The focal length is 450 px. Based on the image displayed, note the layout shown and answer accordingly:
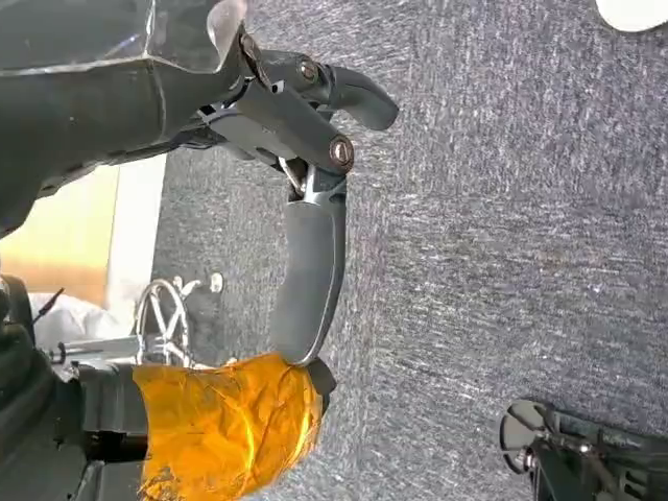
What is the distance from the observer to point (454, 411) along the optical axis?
26.41 inches

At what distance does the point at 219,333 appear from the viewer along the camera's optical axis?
109.7 centimetres

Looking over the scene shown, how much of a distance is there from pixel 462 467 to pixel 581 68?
56.5 centimetres

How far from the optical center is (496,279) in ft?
2.067

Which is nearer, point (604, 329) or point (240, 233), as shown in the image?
point (604, 329)

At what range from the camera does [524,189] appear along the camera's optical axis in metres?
0.607

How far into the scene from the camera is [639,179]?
20.39 inches

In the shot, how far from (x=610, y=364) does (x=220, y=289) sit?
82.6 centimetres

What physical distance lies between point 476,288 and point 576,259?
0.138 m

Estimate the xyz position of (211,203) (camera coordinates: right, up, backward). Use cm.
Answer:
(-31.0, 12.0, -113.1)

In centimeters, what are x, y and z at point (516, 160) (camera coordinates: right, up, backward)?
(24.6, 12.2, -61.5)

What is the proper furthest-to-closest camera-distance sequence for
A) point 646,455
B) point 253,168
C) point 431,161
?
point 253,168 > point 431,161 > point 646,455

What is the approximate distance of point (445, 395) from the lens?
682mm

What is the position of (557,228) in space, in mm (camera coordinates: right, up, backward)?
(284, 28, -576)

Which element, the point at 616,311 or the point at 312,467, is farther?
the point at 312,467

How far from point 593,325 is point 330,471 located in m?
0.545

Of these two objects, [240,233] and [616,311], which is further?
[240,233]

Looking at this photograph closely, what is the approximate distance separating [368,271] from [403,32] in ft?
1.315

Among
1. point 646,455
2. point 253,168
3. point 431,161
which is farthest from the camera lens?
point 253,168

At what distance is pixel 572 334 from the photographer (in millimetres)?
562

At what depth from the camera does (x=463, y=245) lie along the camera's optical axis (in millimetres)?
664

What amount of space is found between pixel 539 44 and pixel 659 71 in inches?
5.79

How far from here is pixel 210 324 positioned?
112.7cm
